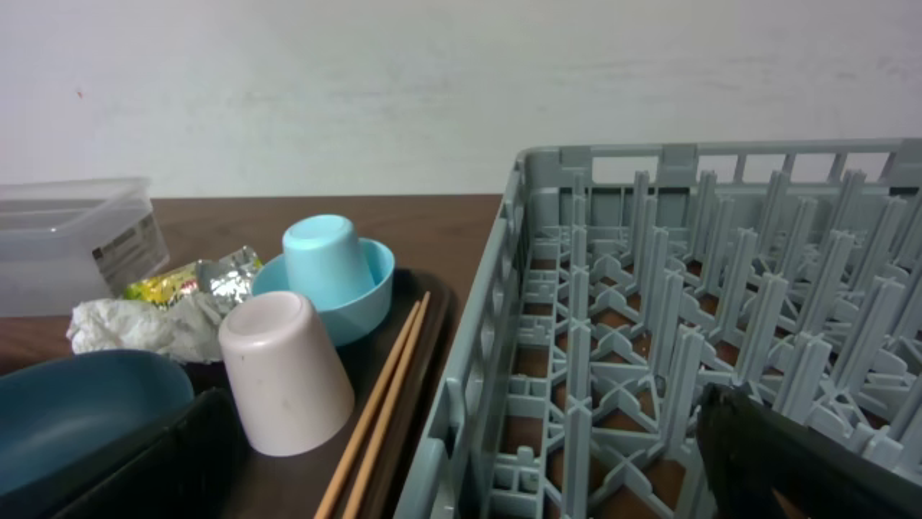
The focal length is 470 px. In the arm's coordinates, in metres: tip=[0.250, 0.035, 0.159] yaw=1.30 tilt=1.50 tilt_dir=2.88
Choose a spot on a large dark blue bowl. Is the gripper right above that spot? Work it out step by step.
Large dark blue bowl: pixel (81, 398)
Going straight down, the gripper lands: below the picture
Gap right in the picture ≈ -0.288 m
Gap up in the picture ≈ 0.174 m
Picture right, in the arm's axes = (cos(yaw), sin(yaw)) = (cos(1.30), sin(1.30)) = (0.267, 0.964)
Picture up, in the arm's axes = (-sin(yaw), cos(yaw)) = (-0.964, 0.267)
Move = gap right × picture right + gap up × picture up = -0.288 × (0.267, 0.964) + 0.174 × (-0.964, 0.267) = (-0.245, -0.231) m
Goal = tip + move = (0.250, 0.035) + (-0.245, -0.231) = (0.005, -0.196) m
Length of the move = √((-0.245)² + (-0.231)²) = 0.337 m
Lined up (within 0.02 m)? 0.337 ≥ 0.02, so no
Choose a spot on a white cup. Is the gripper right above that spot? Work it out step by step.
White cup: pixel (285, 374)
Going straight down, the gripper lands: below the picture
Gap right in the picture ≈ -0.110 m
Gap up in the picture ≈ 0.134 m
Picture right, in the arm's axes = (cos(yaw), sin(yaw)) = (cos(1.30), sin(1.30)) = (0.267, 0.964)
Picture up, in the arm's axes = (-sin(yaw), cos(yaw)) = (-0.964, 0.267)
Move = gap right × picture right + gap up × picture up = -0.110 × (0.267, 0.964) + 0.134 × (-0.964, 0.267) = (-0.159, -0.070) m
Goal = tip + move = (0.250, 0.035) + (-0.159, -0.070) = (0.091, -0.035) m
Length of the move = √((-0.159)² + (-0.070)²) = 0.174 m
Lined up (within 0.02 m)? 0.174 ≥ 0.02, so no
